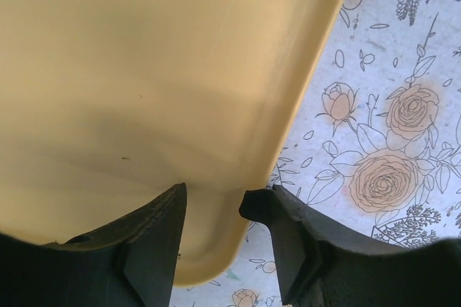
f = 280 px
How far forward is the yellow tray near <116, 96>, measured from the fingertips along where the gripper points (centimetres)? Leave out the unit. Answer: 2.7
The yellow tray near <116, 96> is to the right of the end effector, true? Answer: no
